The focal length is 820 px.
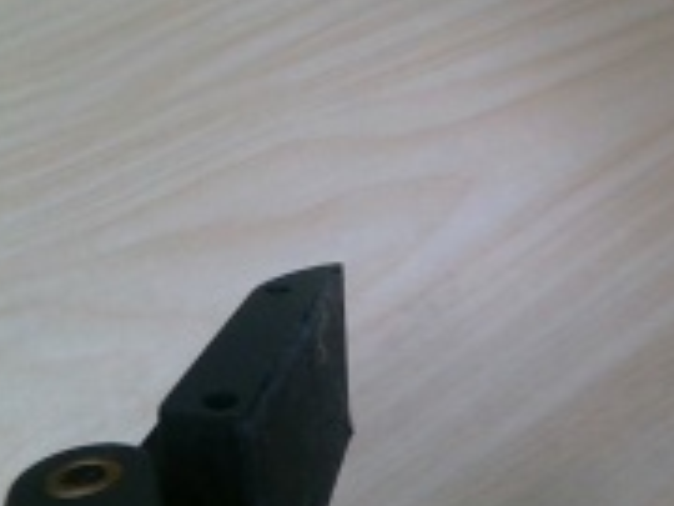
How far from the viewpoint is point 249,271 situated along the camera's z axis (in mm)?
163

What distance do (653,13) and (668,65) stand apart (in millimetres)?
18

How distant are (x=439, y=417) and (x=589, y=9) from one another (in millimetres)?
113

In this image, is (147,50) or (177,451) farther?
(147,50)

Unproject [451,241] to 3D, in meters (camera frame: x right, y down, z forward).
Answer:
(0.023, -0.002, 0.163)

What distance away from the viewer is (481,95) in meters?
0.18

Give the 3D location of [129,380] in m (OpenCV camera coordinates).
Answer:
(-0.036, 0.023, 0.153)

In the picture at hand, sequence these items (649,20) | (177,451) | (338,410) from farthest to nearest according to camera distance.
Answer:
(649,20) > (338,410) > (177,451)

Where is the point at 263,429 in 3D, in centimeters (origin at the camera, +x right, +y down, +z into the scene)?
(-0.6, 1.6, 7.4)

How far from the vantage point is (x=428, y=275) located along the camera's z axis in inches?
6.26

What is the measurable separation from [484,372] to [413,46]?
0.09 meters

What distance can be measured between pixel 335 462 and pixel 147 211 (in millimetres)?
89

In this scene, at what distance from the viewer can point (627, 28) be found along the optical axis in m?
0.19

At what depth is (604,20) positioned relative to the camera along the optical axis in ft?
0.64

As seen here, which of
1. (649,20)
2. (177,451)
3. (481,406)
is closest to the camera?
(177,451)

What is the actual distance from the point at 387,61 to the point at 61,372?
0.313ft

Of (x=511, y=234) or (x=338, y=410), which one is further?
(x=511, y=234)

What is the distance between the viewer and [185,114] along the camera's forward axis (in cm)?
18.6

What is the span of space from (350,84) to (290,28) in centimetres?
2.3

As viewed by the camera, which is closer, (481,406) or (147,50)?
(481,406)

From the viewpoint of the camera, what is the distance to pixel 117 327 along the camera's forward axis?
0.16 metres

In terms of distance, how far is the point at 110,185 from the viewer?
17.7 cm

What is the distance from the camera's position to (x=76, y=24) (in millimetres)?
204
